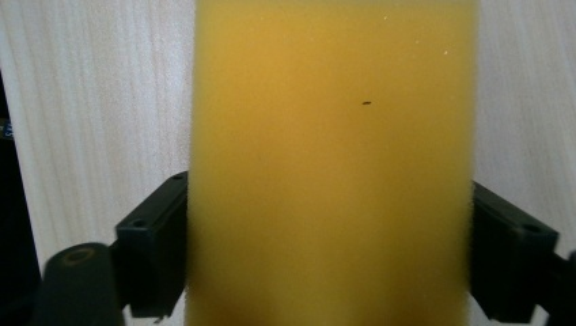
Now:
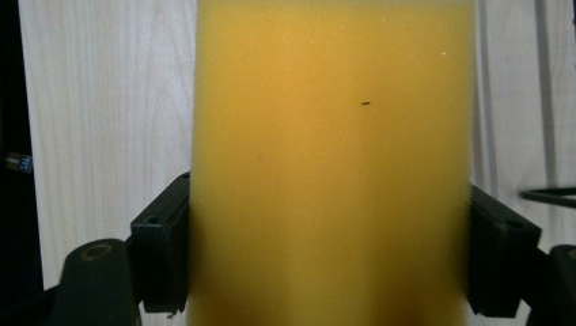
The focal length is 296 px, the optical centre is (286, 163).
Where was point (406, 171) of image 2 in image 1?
moved
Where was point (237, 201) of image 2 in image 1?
moved
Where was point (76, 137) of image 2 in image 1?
[56, 29]
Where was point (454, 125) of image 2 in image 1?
moved
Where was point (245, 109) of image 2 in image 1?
moved
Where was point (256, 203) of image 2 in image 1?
moved
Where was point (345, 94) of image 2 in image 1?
moved
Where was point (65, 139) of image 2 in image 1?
[41, 32]
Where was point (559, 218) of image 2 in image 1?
out of view
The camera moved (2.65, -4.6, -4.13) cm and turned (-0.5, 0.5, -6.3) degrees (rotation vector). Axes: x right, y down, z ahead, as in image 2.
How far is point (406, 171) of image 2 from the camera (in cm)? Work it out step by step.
Match in image 1: it moved, so can't triangulate
Depth ≈ 6.0 cm
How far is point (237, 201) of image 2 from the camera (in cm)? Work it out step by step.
Match in image 1: it moved, so can't triangulate
Depth ≈ 6.2 cm
